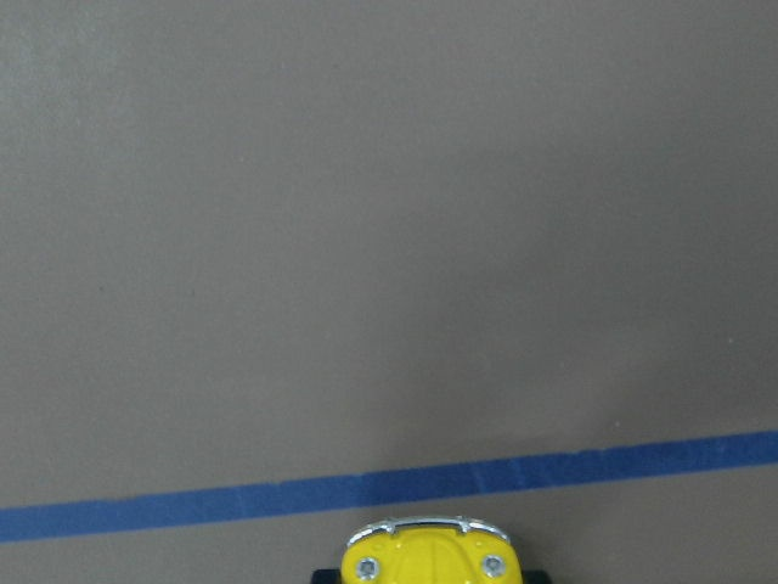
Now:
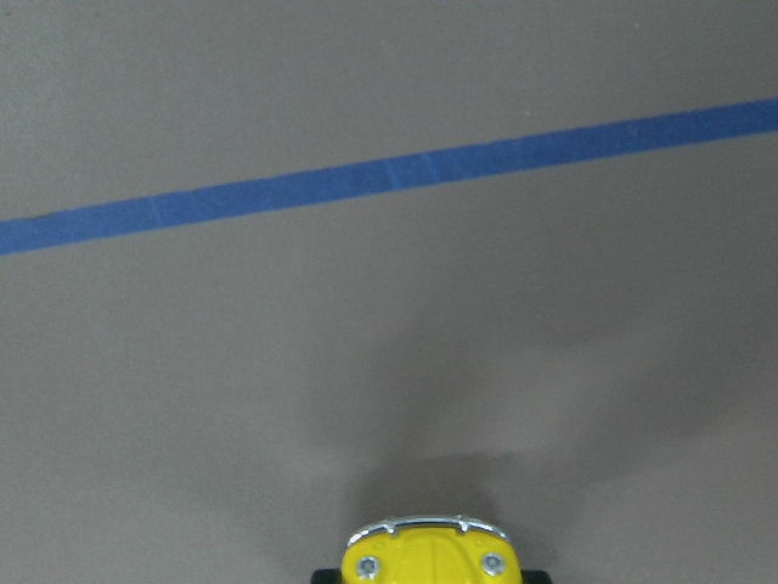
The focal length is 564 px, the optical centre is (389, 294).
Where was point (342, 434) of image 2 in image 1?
out of view
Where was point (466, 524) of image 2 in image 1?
moved
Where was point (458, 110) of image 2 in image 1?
[546, 405]
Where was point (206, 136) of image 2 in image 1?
[292, 417]
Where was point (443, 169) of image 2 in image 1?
[526, 465]
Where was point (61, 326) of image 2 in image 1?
out of view
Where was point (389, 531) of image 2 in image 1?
moved
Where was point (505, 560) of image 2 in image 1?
moved
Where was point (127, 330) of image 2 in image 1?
out of view
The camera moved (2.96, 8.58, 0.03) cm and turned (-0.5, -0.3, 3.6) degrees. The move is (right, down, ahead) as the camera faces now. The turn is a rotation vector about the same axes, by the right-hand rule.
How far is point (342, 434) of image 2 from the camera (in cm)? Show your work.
In image 1: out of view, so can't triangulate
Estimated depth ≈ 16.9 cm
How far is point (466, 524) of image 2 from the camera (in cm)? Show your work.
In image 1: it moved, so can't triangulate
Estimated depth ≈ 14.2 cm
